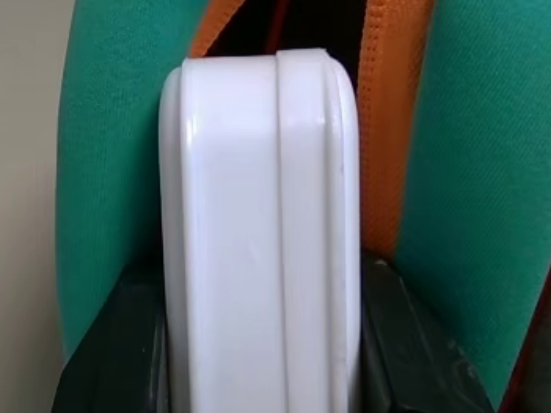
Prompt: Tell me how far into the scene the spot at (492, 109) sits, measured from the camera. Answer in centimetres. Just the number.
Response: 10.3

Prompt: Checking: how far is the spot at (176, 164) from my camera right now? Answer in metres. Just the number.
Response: 0.095

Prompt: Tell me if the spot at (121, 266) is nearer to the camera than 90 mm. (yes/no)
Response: no

